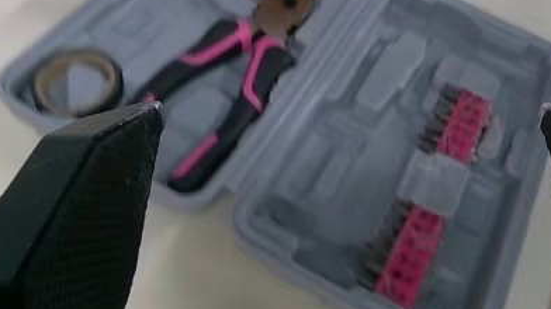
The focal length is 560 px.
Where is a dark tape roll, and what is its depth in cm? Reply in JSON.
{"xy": [66, 59], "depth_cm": 28.0}
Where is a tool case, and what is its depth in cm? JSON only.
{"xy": [332, 158], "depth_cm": 27.1}
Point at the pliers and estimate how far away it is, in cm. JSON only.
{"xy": [263, 34], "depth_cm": 30.6}
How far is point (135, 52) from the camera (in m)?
0.292
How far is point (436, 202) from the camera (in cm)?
25.6
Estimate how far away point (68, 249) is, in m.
0.064
